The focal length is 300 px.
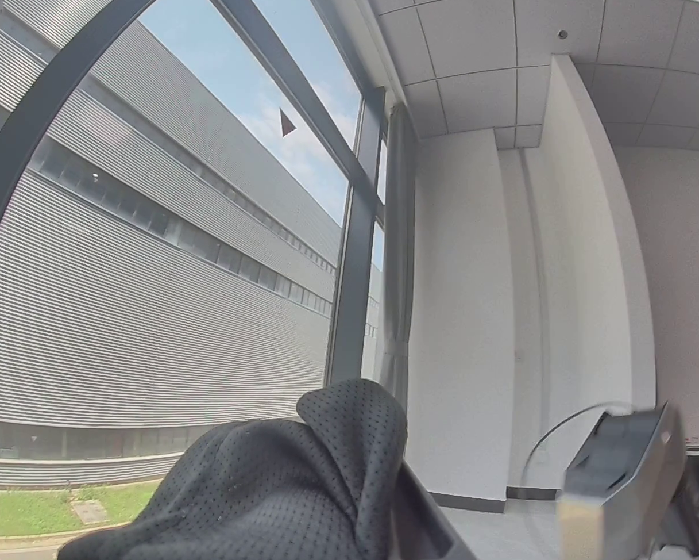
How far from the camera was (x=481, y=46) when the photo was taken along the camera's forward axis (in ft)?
5.561

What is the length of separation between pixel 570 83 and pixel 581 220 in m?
0.955

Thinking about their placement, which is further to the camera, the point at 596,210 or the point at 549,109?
the point at 549,109

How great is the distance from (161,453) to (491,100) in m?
2.922

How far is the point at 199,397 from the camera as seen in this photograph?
0.782 meters

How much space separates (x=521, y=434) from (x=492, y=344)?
64.1 centimetres

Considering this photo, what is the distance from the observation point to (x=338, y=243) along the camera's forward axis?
1578 millimetres

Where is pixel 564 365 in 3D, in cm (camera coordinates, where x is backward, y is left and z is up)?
(-165.6, -141.0, -55.4)

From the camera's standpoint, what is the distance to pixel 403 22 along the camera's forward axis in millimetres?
1636

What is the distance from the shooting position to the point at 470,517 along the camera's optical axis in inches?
52.19

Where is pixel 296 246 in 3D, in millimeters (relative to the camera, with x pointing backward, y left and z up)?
(-1236, 221, 140)

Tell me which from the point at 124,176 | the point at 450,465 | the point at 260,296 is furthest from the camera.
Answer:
the point at 450,465

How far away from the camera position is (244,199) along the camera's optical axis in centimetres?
97.9

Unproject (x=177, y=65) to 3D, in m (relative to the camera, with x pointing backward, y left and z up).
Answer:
(-0.696, 0.504, 0.628)

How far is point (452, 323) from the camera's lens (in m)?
1.884

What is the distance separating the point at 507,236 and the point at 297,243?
1511mm

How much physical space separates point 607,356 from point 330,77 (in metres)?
2.170

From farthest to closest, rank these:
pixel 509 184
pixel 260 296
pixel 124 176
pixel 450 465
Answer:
pixel 509 184 > pixel 450 465 > pixel 260 296 > pixel 124 176

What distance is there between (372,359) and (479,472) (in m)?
0.952

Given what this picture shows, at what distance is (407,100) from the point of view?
2247 millimetres

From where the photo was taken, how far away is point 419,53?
72.52 inches

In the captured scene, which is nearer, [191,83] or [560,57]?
[191,83]
